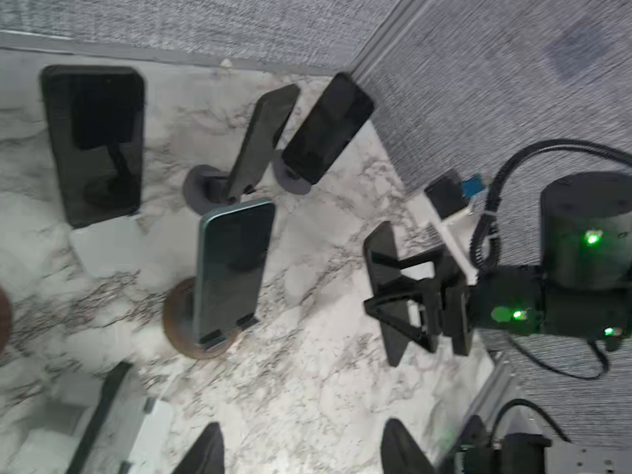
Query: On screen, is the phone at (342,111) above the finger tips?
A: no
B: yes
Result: B: yes
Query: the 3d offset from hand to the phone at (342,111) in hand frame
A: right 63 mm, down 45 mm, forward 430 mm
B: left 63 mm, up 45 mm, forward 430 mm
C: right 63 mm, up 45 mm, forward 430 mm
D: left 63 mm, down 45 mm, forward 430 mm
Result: C: right 63 mm, up 45 mm, forward 430 mm
